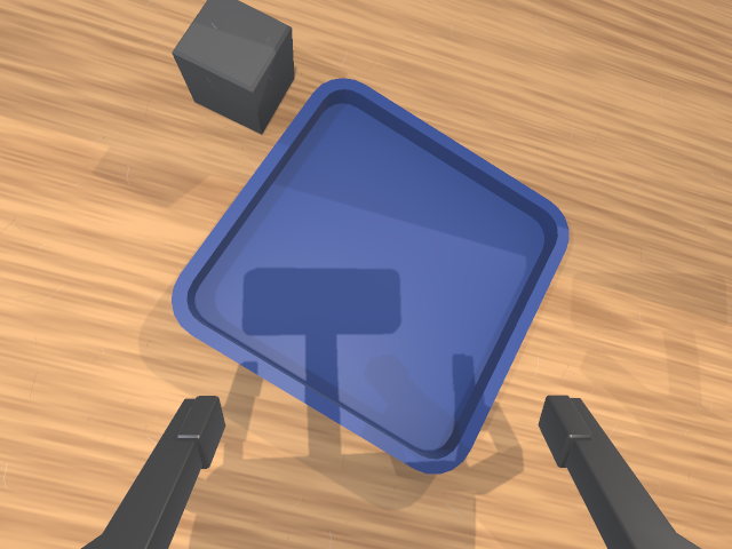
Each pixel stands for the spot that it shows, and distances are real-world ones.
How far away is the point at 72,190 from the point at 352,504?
21.6 centimetres

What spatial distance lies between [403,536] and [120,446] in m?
0.145

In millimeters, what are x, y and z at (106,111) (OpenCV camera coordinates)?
(-141, -89, 217)

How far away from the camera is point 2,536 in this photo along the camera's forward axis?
0.578ft

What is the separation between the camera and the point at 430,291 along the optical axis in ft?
0.726

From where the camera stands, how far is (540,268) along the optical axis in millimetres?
224

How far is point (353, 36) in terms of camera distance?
0.247m

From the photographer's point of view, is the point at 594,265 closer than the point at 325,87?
No

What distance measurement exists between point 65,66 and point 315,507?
10.60 inches

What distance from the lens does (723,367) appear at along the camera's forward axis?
24.2 centimetres

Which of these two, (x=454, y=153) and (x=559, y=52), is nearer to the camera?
(x=454, y=153)

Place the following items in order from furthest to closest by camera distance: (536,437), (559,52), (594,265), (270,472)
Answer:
1. (559,52)
2. (594,265)
3. (536,437)
4. (270,472)

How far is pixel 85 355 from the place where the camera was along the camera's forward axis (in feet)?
0.636

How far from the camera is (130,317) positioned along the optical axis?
20.0 cm

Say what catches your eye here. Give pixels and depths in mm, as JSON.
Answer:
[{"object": "cube", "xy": [237, 62], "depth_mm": 188}, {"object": "tray", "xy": [376, 275], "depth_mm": 219}]

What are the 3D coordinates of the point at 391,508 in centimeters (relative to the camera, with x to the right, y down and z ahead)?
(1.3, 11.8, 20.1)

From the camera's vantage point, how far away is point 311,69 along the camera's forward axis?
9.41 inches

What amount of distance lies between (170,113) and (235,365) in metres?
0.144
